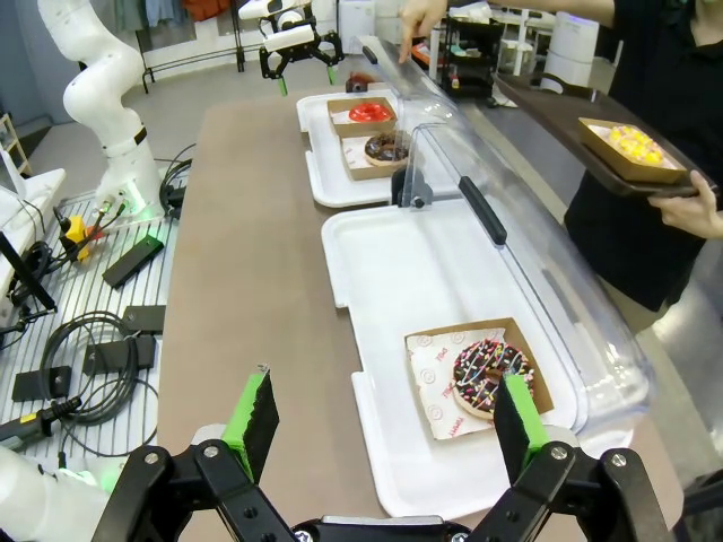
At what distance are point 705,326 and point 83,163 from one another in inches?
165.28

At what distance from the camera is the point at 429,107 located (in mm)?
574

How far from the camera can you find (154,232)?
0.875 m

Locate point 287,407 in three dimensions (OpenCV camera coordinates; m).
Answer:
(-0.085, 0.145, 0.447)

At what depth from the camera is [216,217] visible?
0.678 meters

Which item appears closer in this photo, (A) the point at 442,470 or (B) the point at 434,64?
(A) the point at 442,470

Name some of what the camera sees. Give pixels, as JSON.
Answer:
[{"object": "sprinkled chocolate donut", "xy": [493, 375]}]

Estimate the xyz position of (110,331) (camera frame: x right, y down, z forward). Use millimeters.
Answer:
(-479, 98, 674)

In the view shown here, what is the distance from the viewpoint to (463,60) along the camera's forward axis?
2613 mm

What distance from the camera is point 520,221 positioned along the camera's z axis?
0.380 metres

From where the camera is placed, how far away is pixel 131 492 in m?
0.082

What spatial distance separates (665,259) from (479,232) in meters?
0.321

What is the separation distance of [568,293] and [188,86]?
4.060 metres

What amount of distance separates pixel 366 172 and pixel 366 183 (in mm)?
20

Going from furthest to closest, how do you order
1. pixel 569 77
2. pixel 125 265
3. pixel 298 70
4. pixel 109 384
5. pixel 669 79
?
pixel 298 70
pixel 569 77
pixel 125 265
pixel 109 384
pixel 669 79

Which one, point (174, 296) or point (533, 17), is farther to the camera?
point (533, 17)

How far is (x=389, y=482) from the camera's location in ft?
1.198

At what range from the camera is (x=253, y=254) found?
0.612 metres
